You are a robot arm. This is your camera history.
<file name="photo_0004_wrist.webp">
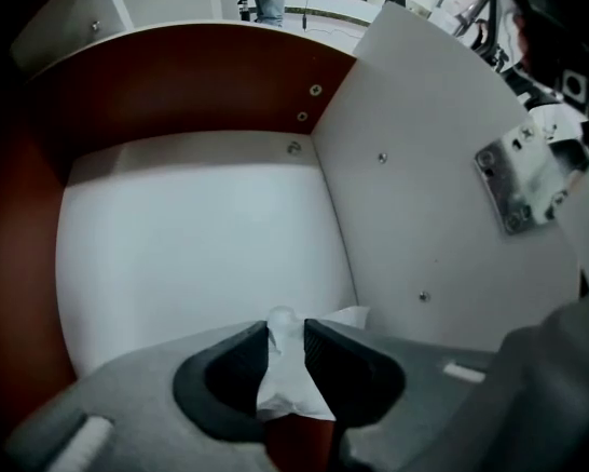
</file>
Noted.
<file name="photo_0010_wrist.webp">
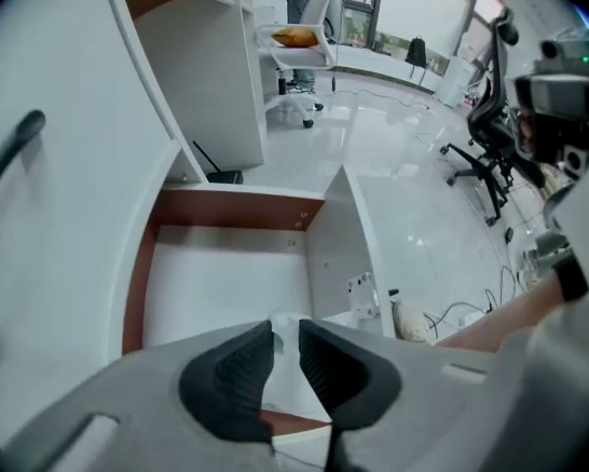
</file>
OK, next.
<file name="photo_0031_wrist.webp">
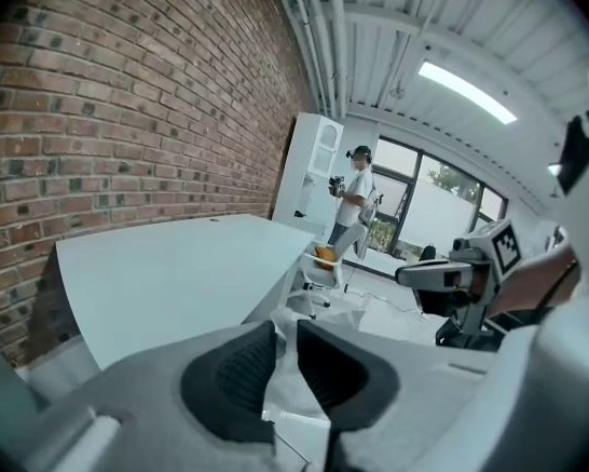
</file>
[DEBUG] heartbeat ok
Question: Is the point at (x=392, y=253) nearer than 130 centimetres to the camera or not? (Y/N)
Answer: N.

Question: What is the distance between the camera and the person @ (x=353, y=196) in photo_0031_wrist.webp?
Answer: Roughly 161.8 centimetres.

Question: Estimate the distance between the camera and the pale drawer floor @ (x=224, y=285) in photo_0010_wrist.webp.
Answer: Approximately 23.7 centimetres.

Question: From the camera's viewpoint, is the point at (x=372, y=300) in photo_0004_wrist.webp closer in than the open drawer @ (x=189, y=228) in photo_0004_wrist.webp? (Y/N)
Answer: N.

